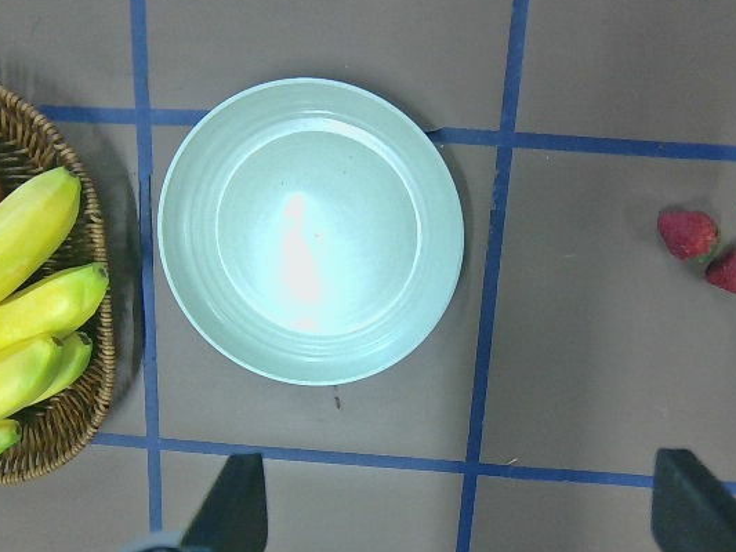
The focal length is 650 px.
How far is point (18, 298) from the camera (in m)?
0.390
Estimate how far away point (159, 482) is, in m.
0.492
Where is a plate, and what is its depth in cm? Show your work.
Pixel: (312, 240)
Edge pixels: (158, 231), (463, 231)
Size in the image = 463 - 158 = 305 px
Physical size: about 19.7 cm
Depth = focal length * physical size / size in the image = 650 * 19.7 / 305 = 42.0 cm
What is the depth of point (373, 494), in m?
0.488
